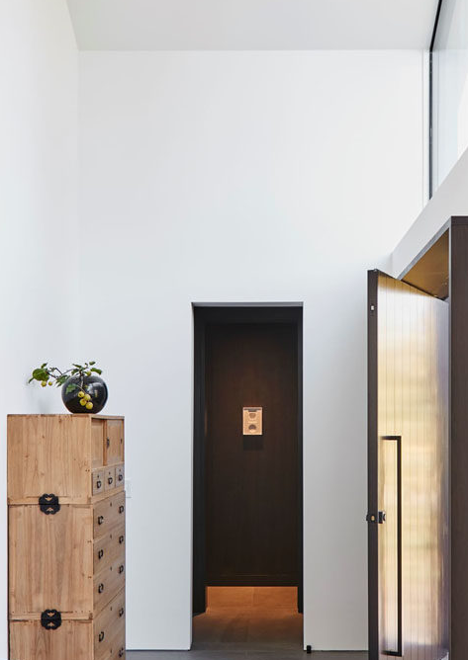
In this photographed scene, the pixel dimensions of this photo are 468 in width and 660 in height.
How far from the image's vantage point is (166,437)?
519 centimetres

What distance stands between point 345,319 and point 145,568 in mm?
1830

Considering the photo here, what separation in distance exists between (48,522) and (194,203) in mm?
2205

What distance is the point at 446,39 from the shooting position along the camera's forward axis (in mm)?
4756

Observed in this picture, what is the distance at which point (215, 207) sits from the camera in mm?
5305

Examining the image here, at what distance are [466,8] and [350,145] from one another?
123cm

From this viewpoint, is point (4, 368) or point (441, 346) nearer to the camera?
point (4, 368)

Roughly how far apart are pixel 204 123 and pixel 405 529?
2.63 meters

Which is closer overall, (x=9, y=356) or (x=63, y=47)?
(x=9, y=356)

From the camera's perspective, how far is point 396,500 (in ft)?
13.5

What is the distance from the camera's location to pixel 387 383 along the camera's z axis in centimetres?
400

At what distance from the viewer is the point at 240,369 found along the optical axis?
21.8ft

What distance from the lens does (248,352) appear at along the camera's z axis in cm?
663

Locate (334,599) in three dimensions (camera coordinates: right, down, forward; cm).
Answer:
(58, 154, 508)

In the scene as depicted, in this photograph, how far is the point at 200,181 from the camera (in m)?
5.31

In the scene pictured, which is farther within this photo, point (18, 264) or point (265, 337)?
point (265, 337)

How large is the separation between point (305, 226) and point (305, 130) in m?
0.57

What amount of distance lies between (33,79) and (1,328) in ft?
4.37

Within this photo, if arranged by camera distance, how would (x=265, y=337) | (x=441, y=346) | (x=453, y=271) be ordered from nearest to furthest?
(x=453, y=271)
(x=441, y=346)
(x=265, y=337)

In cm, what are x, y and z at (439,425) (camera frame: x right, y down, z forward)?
(109, 51, 473)

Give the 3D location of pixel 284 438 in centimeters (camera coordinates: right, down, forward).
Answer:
(37, 80, 660)

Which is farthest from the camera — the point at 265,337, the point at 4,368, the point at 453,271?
the point at 265,337

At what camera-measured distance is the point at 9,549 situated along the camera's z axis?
151 inches
